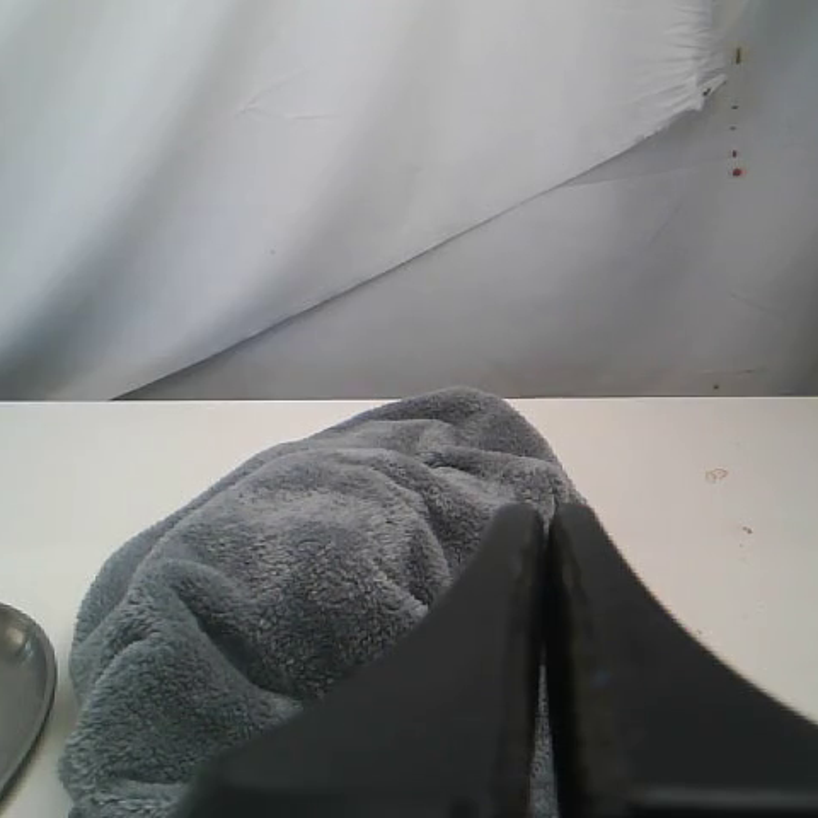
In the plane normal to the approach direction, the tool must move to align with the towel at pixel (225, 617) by 12.5 centimeters left and 13.9 centimeters down.
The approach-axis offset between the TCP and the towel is 18.9 centimeters.
